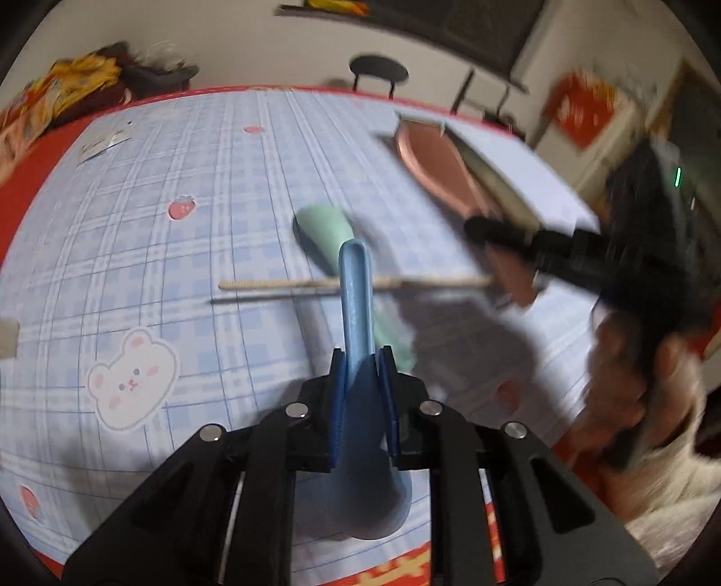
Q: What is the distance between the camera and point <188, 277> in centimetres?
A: 15.7 cm
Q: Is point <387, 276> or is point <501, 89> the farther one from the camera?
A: point <501, 89>
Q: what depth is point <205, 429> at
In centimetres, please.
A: 6.4 cm
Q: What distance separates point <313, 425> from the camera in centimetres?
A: 7.4 cm
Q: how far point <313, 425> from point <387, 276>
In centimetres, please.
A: 14.1 cm
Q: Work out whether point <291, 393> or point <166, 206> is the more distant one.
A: point <166, 206>
